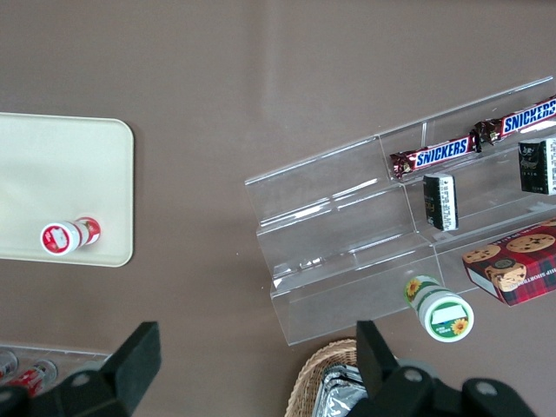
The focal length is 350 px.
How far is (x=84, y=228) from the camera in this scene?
57.0cm

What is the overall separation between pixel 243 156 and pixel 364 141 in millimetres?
204

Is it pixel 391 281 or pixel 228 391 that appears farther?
pixel 228 391

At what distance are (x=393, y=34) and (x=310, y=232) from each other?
0.345 m

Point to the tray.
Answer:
(53, 155)

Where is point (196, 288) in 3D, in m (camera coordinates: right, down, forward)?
(-0.157, 0.151, 0.626)

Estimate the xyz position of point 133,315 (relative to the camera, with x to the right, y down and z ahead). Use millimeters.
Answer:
(-277, 203, 641)

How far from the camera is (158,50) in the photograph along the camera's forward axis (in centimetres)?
56.8

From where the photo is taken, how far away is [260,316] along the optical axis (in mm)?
628

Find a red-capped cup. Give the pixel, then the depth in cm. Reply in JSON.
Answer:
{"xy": [67, 236], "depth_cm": 53.3}

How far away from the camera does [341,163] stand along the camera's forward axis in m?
0.576

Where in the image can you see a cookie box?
(512, 262)

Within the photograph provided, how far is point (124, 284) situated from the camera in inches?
24.84

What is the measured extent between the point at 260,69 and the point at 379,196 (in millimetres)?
288

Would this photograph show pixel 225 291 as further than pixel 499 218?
Yes

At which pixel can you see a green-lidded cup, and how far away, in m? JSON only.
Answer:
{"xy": [438, 309], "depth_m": 0.344}

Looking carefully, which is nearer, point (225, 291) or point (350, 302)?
point (350, 302)

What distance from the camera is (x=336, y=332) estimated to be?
0.615m

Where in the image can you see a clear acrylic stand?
[347, 252]

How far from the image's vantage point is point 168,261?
620 mm

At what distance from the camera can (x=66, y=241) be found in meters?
0.535

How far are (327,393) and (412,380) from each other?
539mm
